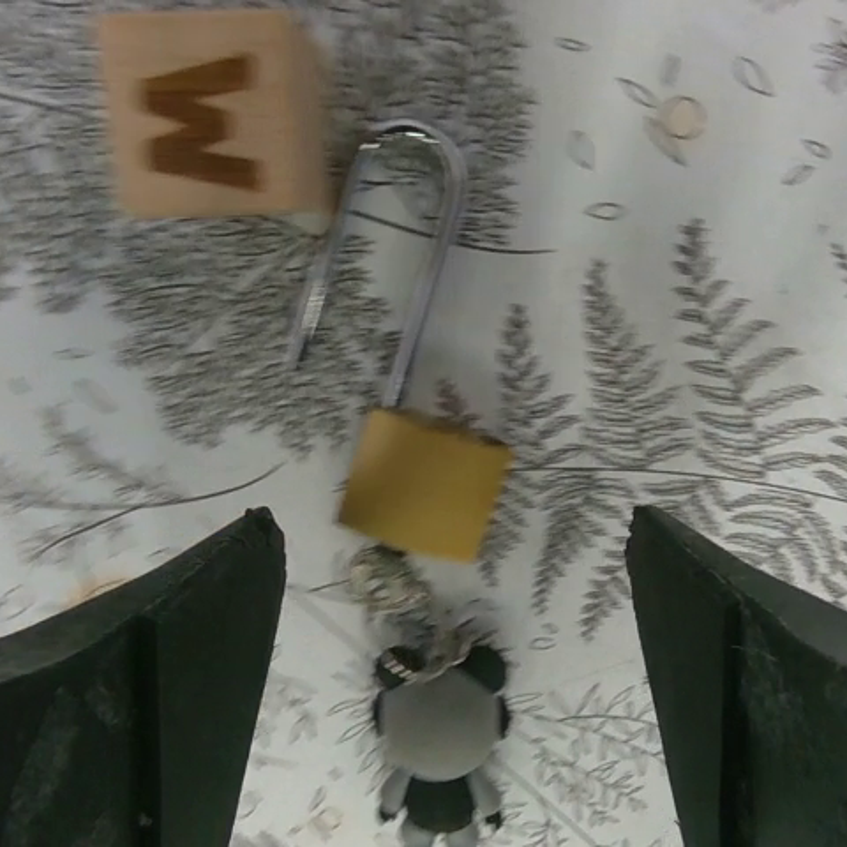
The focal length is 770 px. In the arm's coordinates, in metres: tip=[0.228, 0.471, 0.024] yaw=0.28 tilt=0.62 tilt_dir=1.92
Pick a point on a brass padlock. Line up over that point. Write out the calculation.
Brass padlock: pixel (424, 482)
Where the gripper would land: (456, 518)
Gap right in the picture ≈ -0.006 m
Gap up in the picture ≈ 0.008 m
Picture right, in the arm's axes = (cos(yaw), sin(yaw)) = (cos(0.28), sin(0.28)) = (0.961, 0.276)
Picture up, in the arm's axes = (-sin(yaw), cos(yaw)) = (-0.276, 0.961)
Move = gap right × picture right + gap up × picture up = -0.006 × (0.961, 0.276) + 0.008 × (-0.276, 0.961) = (-0.008, 0.006) m
Goal = tip + move = (0.228, 0.471) + (-0.008, 0.006) = (0.220, 0.477) m
Length of the move = √((-0.008)² + 0.006²) = 0.010 m
Lined up before moving (within 0.02 m)? 0.010 < 0.02, so yes
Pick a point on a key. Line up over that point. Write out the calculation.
Key: pixel (438, 750)
Where the gripper would land: (456, 518)
Gap right in the picture ≈ -0.004 m
Gap up in the picture ≈ -0.053 m
Picture right, in the arm's axes = (cos(yaw), sin(yaw)) = (cos(0.28), sin(0.28)) = (0.961, 0.276)
Picture up, in the arm's axes = (-sin(yaw), cos(yaw)) = (-0.276, 0.961)
Move = gap right × picture right + gap up × picture up = -0.004 × (0.961, 0.276) + (-0.053) × (-0.276, 0.961) = (0.011, -0.052) m
Goal = tip + move = (0.228, 0.471) + (0.011, -0.052) = (0.239, 0.419) m
Length of the move = √(0.011² + (-0.052)²) = 0.053 m
Lined up before moving (within 0.02 m)? 0.053 ≥ 0.02, so no
